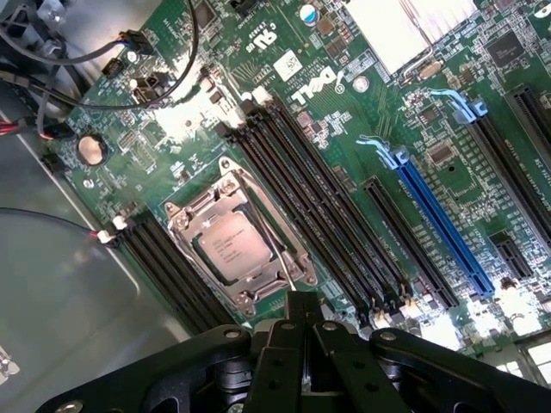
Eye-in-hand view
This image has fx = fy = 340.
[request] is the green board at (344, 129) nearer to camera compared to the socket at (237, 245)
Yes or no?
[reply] Yes.
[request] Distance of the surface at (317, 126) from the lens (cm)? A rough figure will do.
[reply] 20 centimeters or so.
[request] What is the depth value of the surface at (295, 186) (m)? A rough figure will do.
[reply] 0.21 meters or so.
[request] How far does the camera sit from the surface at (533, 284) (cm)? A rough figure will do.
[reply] Close to 19 centimeters.
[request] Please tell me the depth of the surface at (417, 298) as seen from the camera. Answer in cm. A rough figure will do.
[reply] Roughly 21 centimeters from the viewpoint.
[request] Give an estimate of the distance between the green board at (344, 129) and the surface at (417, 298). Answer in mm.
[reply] The distance is about 114 millimeters.
